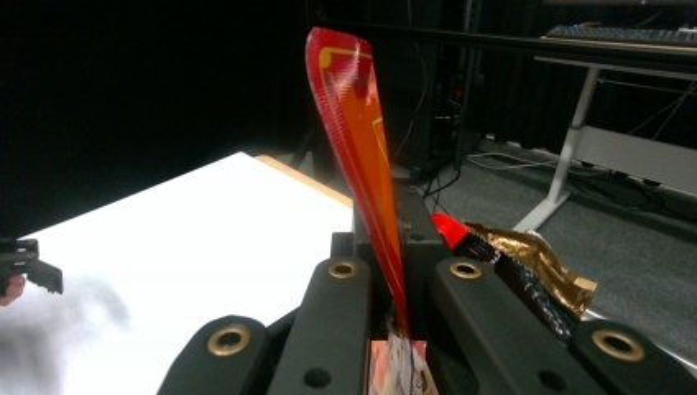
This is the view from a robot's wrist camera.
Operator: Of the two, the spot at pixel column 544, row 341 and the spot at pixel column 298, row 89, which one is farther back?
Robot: The spot at pixel column 298, row 89.
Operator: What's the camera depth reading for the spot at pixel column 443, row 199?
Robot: Around 68.9 inches.
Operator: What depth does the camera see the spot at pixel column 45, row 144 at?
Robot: Around 39.4 inches.
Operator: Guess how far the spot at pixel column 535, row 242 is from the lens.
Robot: Around 9.3 inches.
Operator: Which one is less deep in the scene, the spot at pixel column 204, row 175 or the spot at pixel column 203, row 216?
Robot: The spot at pixel column 203, row 216.
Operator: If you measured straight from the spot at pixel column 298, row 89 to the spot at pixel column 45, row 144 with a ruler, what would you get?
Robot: Around 39.2 inches.
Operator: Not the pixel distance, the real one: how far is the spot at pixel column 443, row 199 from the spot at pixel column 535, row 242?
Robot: Around 61.1 inches.
